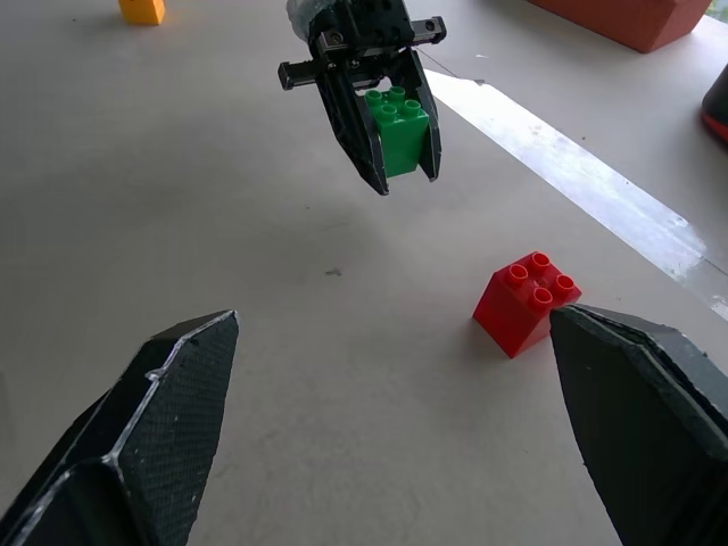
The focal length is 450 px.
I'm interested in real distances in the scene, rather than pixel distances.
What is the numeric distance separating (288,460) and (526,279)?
13.0 centimetres

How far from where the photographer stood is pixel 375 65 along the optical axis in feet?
0.81

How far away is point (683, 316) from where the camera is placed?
0.24 metres

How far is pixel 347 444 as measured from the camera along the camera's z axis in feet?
0.59

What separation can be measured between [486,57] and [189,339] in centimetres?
43.3

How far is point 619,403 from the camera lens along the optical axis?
0.07m

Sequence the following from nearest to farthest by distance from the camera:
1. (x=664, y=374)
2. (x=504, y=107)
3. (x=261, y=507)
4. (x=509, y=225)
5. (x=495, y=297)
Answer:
(x=664, y=374) → (x=261, y=507) → (x=495, y=297) → (x=509, y=225) → (x=504, y=107)

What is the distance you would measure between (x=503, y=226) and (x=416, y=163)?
0.216 ft

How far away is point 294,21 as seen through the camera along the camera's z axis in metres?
0.24

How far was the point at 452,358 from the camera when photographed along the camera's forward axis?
0.685 feet

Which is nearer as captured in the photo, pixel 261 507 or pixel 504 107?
pixel 261 507

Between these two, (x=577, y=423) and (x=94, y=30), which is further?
(x=94, y=30)

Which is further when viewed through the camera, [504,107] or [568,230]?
[504,107]

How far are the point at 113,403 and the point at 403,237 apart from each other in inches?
8.10

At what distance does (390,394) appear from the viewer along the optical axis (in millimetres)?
195

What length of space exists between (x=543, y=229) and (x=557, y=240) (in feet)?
0.04

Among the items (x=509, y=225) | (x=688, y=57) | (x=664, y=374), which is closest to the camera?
(x=664, y=374)

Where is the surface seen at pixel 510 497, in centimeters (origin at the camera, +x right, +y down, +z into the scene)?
(5.9, 8.7, 17.2)

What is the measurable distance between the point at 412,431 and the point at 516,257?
124 millimetres

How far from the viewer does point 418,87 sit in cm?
24.4

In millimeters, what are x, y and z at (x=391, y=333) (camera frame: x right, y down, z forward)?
(17, 29, 215)

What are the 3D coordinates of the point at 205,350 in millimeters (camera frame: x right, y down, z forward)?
(-28, 14, 82)

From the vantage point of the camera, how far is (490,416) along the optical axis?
0.19 metres
